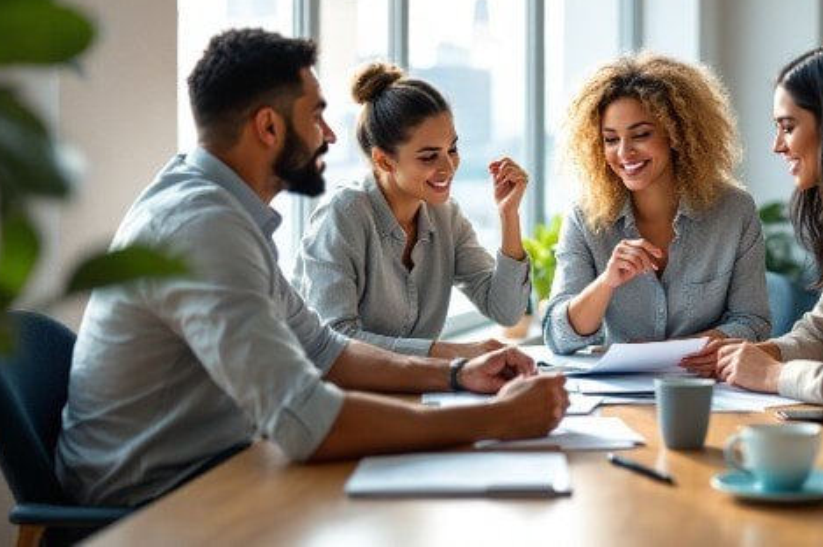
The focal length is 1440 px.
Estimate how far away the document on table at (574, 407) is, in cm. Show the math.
Endpoints: (420, 401), (603, 401)
True span ≈ 28.5 cm
Apparent span = 603 - 420 = 183 px
Depth = focal length × true span / apparent span = 1440 × 28.5 / 183 = 224.3 cm
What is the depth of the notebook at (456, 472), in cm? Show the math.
Endpoints: (350, 474), (570, 474)
True span ≈ 25.8 cm
Apparent span = 570 - 350 = 220 px
Depth = focal length × true span / apparent span = 1440 × 25.8 / 220 = 168.9 cm
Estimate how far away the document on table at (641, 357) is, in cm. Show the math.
Endpoints: (589, 370), (707, 339)
True span ≈ 21.1 cm
Apparent span = √((707 - 589)² + (370 - 339)²) = 122 px
Depth = focal length × true span / apparent span = 1440 × 21.1 / 122 = 249.0 cm
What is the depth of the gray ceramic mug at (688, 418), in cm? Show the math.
Endpoints: (684, 376), (684, 451)
True span ≈ 9.8 cm
Apparent span = 451 - 376 = 75 px
Depth = focal length × true span / apparent span = 1440 × 9.8 / 75 = 188.2 cm
